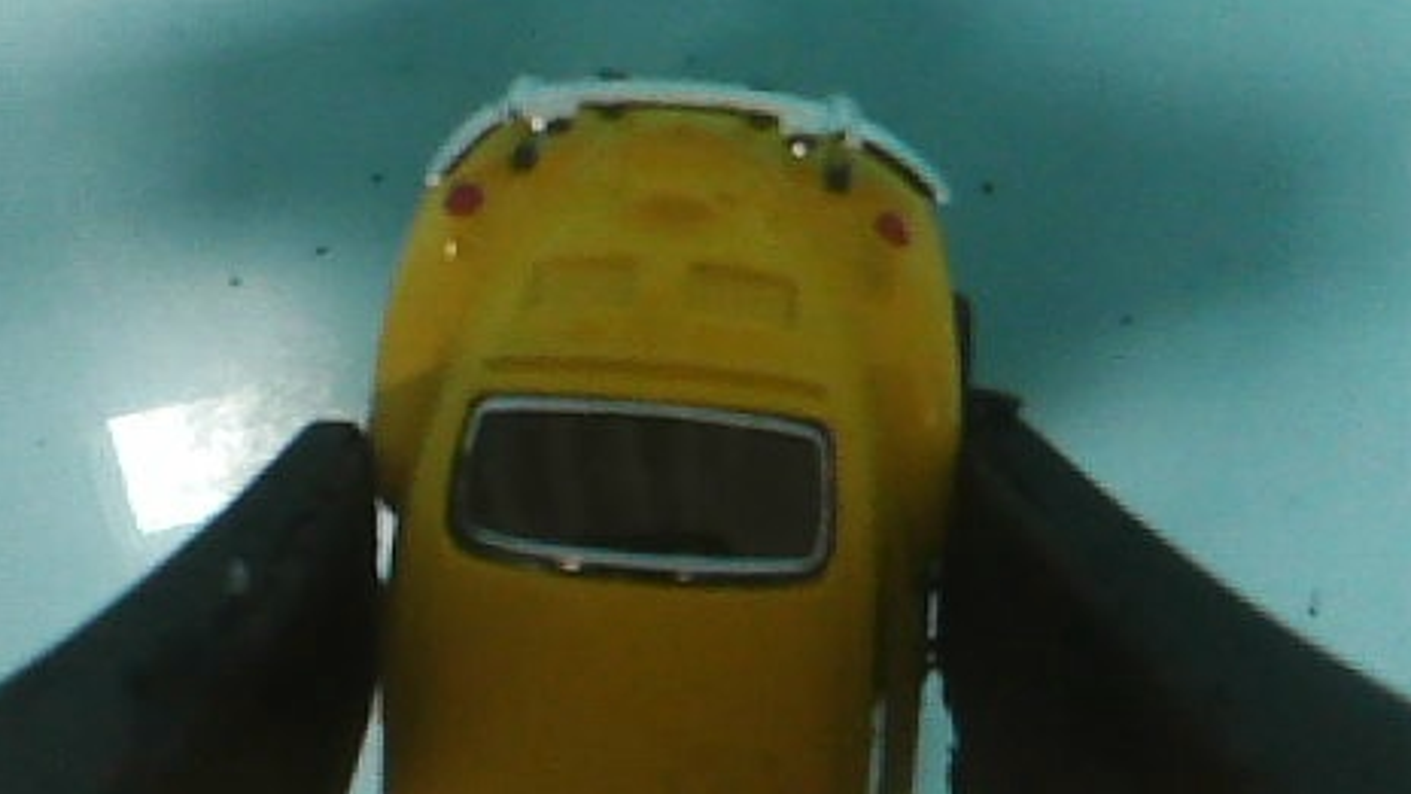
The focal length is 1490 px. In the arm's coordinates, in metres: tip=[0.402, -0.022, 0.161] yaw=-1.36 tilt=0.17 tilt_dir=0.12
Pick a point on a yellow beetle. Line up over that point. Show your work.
Yellow beetle: pixel (667, 390)
Where the gripper would land: (653, 603)
Error right in the picture ≈ 0.000 m
Error up in the picture ≈ 0.020 m
Picture right, in the arm's axes = (cos(yaw), sin(yaw)) = (cos(-1.36), sin(-1.36)) = (0.209, -0.978)
Picture up, in the arm's axes = (-sin(yaw), cos(yaw)) = (0.978, 0.209)
Move = error right × picture right + error up × picture up = 0.000 × (0.209, -0.978) + 0.020 × (0.978, 0.209) = (0.020, 0.004) m
Target = tip + move = (0.402, -0.022) + (0.020, 0.004) = (0.422, -0.018) m
Length of the move = √(0.020² + 0.004²) = 0.02040 m
Already lined up (within 0.02 m)? 0.02040 ≥ 0.02, so no
